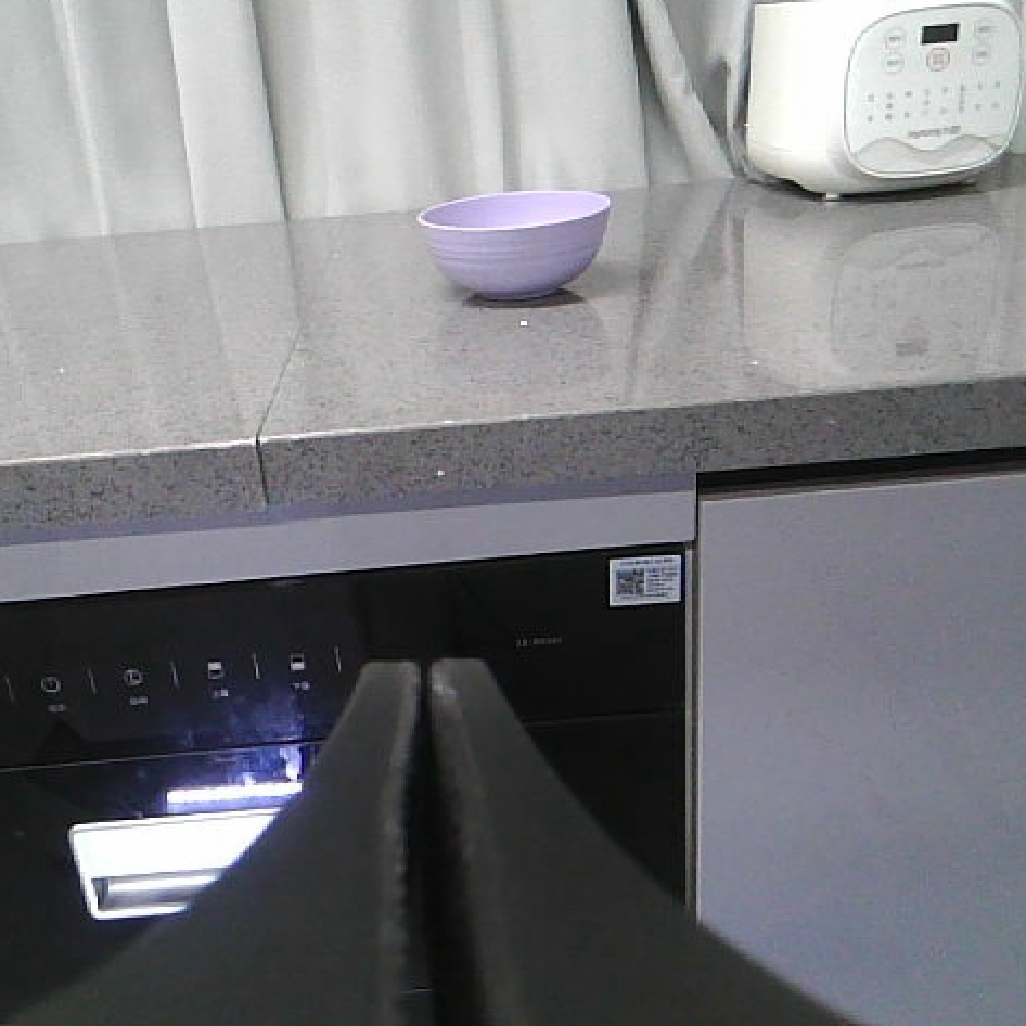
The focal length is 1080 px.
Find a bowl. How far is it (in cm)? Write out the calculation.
Location: (513, 241)
Edges: (430, 246), (599, 246)
Span in the image = 599 - 430 = 169 px
Physical span ~ 11.2 cm
Distance = focal length * physical span / span in the image = 1080 * 11.2 / 169 = 71.6 cm
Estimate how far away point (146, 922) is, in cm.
69.6
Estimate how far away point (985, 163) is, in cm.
91.8
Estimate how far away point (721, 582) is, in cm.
59.7
